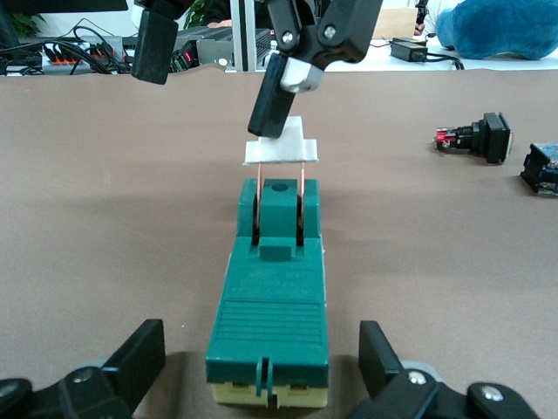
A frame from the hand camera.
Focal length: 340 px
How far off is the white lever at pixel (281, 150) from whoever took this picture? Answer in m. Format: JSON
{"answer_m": 0.182}
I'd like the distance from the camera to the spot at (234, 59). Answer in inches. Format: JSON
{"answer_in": 27.5}
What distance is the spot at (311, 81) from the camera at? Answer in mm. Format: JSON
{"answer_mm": 165}
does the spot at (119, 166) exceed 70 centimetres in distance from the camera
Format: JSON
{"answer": false}
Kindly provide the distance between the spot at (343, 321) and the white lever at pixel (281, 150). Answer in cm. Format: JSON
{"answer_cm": 9.3}
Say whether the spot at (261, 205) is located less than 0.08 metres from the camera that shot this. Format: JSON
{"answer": false}
